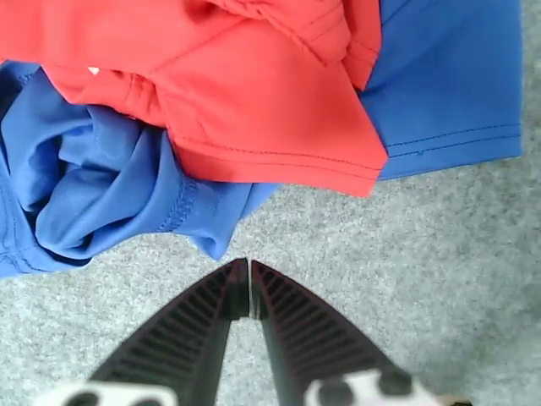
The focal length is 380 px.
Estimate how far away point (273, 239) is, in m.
0.222
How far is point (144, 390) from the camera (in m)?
0.073
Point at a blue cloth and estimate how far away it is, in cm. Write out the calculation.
Pixel: (440, 99)
Opposite edges: (366, 89), (520, 89)
Apparent span = 520 - 366 = 154 px
True span: about 7.7 cm
Distance from the camera = focal length * true span / apparent span = 380 * 7.7 / 154 = 19.0 cm
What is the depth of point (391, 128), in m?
0.193
